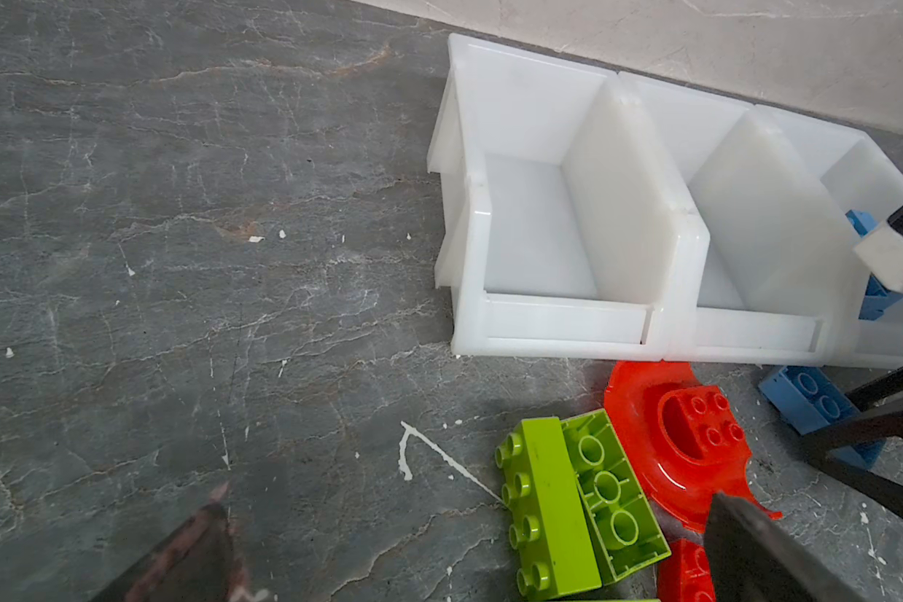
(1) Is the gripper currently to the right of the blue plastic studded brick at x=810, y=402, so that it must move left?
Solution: No.
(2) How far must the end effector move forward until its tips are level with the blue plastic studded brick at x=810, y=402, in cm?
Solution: 15.6 centimeters.
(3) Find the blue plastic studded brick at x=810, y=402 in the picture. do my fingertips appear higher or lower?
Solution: Lower.
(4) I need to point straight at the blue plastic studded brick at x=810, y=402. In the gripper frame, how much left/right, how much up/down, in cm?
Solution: Right: 19.6 centimeters; down: 10.8 centimeters.
